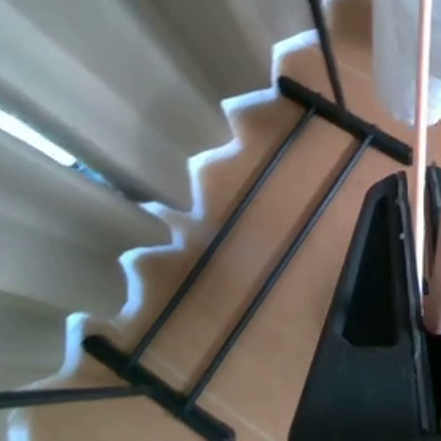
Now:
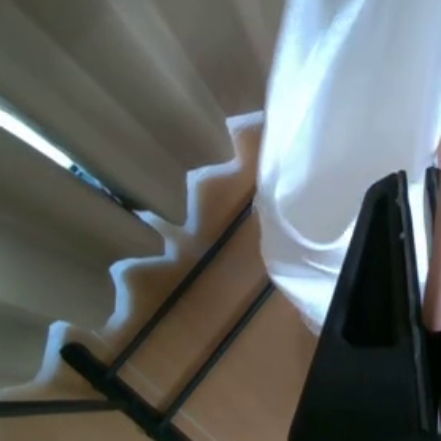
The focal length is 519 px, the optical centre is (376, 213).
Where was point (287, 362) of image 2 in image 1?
[304, 337]
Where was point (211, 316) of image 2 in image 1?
[225, 298]
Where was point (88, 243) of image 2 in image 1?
[97, 235]
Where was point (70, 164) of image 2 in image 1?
[71, 161]
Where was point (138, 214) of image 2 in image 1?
[143, 206]
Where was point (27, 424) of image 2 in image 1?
[57, 417]
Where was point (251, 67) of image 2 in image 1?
[242, 46]
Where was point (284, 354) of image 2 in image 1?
[301, 329]
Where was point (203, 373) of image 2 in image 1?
[223, 354]
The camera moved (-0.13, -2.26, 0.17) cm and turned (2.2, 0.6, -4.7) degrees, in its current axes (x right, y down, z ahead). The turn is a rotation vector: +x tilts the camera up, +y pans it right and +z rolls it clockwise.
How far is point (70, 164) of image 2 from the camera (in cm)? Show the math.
Same point in image 1: (71, 161)
Lens distortion: small
Corrected for the turn = (71, 161) rotated by (-2.2, -0.6, 4.7) degrees = (69, 156)
Disparity in y = 156 - 164 = -8 px, too small to triangulate
Depth ~ 86.4 cm
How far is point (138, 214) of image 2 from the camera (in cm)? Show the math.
Same point in image 1: (143, 206)
Lens distortion: small
Corrected for the turn = (143, 206) rotated by (-2.2, -0.6, 4.7) degrees = (137, 207)
Disparity in y = 207 - 214 = -7 px, too small to triangulate
Depth ~ 114.9 cm
